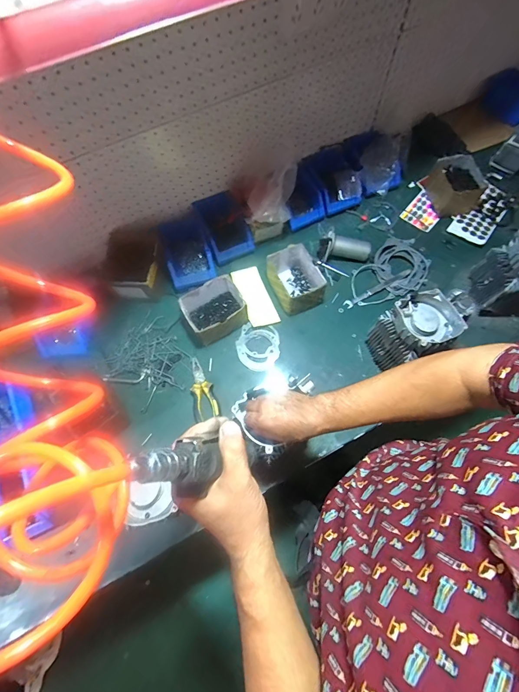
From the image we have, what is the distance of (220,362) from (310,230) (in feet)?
1.597

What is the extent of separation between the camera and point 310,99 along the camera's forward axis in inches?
32.11

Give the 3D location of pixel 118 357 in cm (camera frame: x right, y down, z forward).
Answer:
(-36.5, 2.9, 84.9)

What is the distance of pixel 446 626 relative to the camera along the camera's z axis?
0.638 feet

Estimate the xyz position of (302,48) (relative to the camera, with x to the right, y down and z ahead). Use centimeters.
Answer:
(9.2, -64.1, 70.5)

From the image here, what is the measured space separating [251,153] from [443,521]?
36.08 inches

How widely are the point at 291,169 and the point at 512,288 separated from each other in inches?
22.96

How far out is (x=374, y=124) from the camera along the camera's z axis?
39.68 inches

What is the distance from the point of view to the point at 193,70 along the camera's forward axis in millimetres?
645

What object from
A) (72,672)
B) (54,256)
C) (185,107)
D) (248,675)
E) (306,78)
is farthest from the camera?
(72,672)

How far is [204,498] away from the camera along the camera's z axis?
0.312m

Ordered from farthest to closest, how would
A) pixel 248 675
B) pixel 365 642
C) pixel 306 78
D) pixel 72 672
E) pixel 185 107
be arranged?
pixel 72 672 → pixel 306 78 → pixel 185 107 → pixel 248 675 → pixel 365 642

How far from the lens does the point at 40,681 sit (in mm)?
1154

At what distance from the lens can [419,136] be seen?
120.4 cm

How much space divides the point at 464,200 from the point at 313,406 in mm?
862

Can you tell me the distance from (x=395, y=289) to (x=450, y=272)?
0.168 meters

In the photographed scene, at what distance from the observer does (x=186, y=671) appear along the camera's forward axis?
4.010 ft

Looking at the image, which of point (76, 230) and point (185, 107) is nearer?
point (185, 107)

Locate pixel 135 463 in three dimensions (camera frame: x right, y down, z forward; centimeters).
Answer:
(-8.5, 8.1, 22.5)

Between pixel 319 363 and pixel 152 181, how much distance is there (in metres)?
0.616

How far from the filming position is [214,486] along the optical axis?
31.6cm

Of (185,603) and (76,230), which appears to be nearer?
(76,230)

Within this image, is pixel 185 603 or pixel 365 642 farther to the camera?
pixel 185 603
